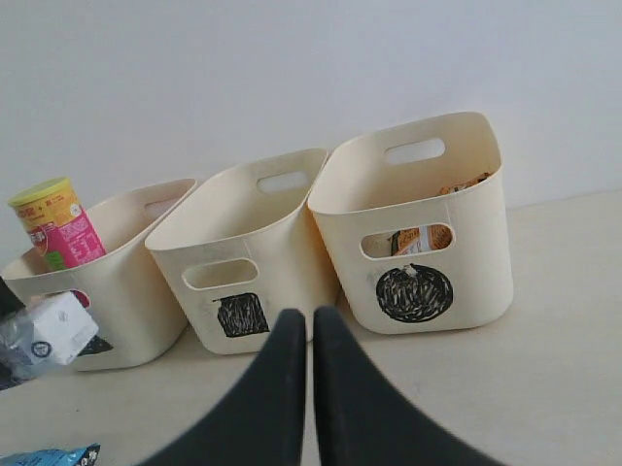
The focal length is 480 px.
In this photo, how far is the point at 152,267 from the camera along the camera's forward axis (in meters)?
0.541

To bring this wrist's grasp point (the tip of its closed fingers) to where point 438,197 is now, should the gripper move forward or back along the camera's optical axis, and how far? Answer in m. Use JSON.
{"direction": "forward", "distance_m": 0.263}

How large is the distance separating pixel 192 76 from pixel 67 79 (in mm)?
186

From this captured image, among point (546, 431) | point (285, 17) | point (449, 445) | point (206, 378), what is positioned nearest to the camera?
point (449, 445)

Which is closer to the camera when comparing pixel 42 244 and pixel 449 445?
pixel 449 445

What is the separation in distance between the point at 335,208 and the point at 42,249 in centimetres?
34.6

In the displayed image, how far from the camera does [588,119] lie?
0.564 meters

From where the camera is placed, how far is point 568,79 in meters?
0.549

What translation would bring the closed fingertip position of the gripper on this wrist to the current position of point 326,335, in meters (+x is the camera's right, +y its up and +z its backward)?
(0.004, 0.006, 0.021)

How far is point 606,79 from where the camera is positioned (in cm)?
54.1

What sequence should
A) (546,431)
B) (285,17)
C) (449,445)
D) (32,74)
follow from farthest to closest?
(32,74) → (285,17) → (546,431) → (449,445)

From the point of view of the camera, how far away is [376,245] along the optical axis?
1.493ft

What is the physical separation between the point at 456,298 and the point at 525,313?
0.071 metres

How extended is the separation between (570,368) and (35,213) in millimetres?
555

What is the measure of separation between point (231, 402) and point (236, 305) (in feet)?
1.344

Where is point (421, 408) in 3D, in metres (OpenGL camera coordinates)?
(0.088, -0.154, -0.379)

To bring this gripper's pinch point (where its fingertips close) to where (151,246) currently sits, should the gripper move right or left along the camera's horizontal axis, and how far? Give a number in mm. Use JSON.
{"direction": "left", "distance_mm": 162}

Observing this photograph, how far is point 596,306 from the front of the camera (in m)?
0.424

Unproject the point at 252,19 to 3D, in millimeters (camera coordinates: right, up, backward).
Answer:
(-69, 234, -586)

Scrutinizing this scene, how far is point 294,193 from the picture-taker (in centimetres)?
67.2

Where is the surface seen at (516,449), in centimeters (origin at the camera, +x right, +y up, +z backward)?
(13.9, -15.9, -32.4)

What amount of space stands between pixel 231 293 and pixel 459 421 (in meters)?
0.230

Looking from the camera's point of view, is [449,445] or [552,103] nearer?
[449,445]

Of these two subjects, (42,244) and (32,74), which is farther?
(32,74)

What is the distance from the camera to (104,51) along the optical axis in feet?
2.105

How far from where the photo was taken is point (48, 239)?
0.560 metres

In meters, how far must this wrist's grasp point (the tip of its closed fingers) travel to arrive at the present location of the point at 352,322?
0.399
